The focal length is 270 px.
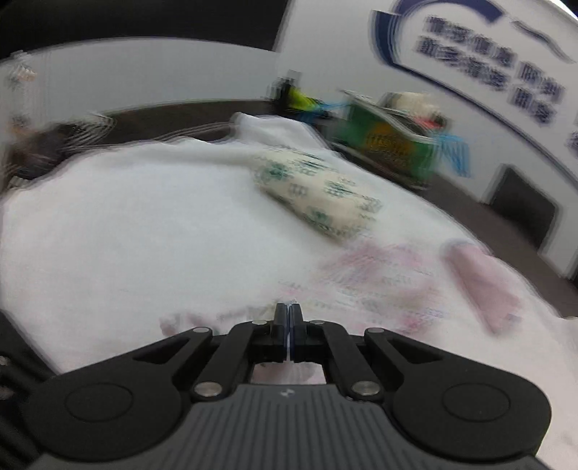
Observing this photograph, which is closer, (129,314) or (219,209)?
(129,314)

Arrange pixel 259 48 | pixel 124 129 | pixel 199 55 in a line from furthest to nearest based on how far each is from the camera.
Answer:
1. pixel 259 48
2. pixel 199 55
3. pixel 124 129

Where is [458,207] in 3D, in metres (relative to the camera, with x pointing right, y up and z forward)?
(0.470, 0.109, 0.639)

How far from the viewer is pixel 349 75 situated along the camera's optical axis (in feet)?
7.31

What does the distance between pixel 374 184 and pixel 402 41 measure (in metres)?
2.35

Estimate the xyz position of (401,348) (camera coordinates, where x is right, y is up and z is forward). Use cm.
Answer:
(3.7, -3.4, 8.0)

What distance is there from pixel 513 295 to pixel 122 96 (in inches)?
85.48

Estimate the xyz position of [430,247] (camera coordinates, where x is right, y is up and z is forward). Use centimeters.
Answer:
(23.8, -0.1, 41.3)

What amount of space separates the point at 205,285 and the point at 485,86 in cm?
260.0

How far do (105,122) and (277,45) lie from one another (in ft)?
7.36

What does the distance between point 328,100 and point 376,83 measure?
21.13 inches

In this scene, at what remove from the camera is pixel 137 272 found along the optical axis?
0.23m

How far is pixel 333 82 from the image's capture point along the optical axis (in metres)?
2.34

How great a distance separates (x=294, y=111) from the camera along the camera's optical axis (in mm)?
796

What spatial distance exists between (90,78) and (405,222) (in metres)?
1.94

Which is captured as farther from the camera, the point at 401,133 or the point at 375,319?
the point at 401,133

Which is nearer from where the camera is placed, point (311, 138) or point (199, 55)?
point (311, 138)

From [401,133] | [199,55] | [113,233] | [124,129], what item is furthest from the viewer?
[199,55]

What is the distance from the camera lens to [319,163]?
0.39 metres

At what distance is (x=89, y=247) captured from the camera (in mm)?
227

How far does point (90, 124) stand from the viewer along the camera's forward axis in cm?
39.5

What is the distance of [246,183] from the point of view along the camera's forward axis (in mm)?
398

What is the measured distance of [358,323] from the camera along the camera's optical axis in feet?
0.69
